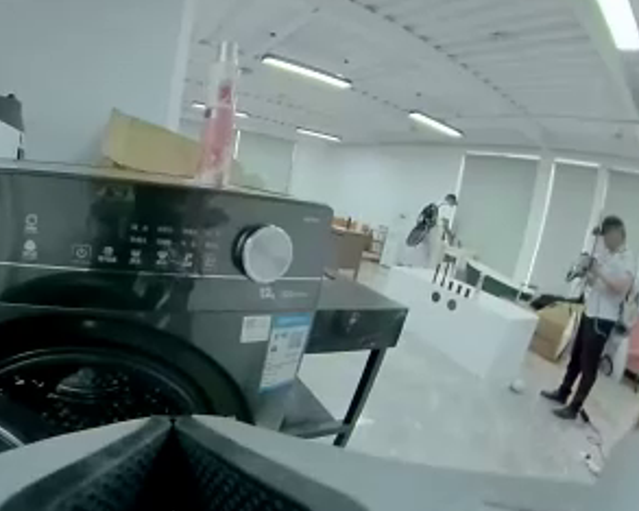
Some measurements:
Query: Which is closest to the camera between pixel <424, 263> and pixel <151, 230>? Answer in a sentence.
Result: The nearer to the camera, of pixel <424, 263> and pixel <151, 230>, is pixel <151, 230>.
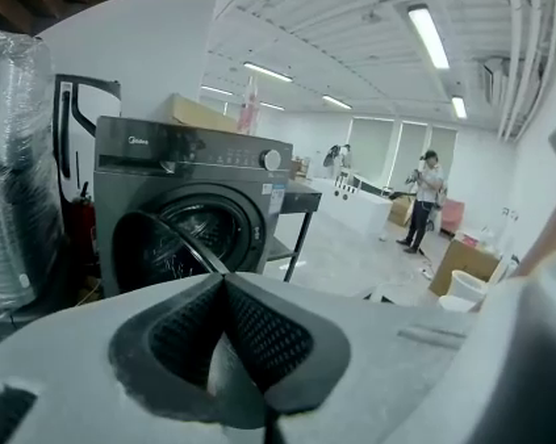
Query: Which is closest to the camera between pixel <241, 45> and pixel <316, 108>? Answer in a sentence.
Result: The nearer to the camera, of pixel <241, 45> and pixel <316, 108>, is pixel <241, 45>.
